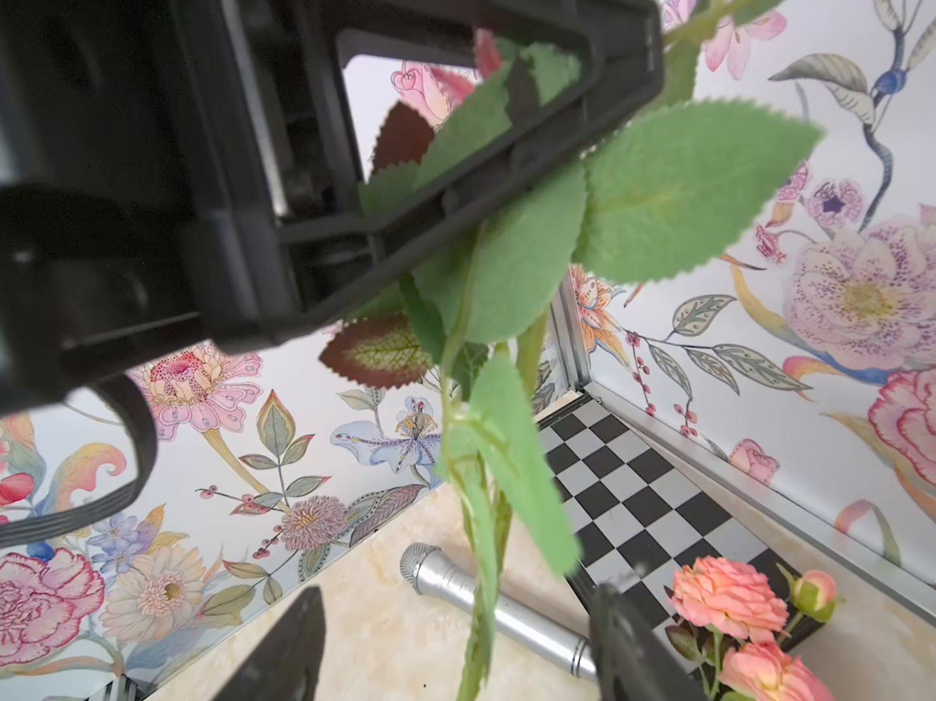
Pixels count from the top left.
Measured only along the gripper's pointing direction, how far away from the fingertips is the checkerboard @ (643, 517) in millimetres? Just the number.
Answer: 275
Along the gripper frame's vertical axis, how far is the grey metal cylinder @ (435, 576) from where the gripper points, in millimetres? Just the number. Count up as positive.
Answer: -309
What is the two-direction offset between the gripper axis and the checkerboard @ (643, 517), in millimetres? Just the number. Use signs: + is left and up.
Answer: [-188, -239]
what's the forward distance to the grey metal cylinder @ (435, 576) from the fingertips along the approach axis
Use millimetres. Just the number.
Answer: 263
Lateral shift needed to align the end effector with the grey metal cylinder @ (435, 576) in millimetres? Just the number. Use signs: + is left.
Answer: +27
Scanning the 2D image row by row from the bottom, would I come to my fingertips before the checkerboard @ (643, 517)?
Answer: yes
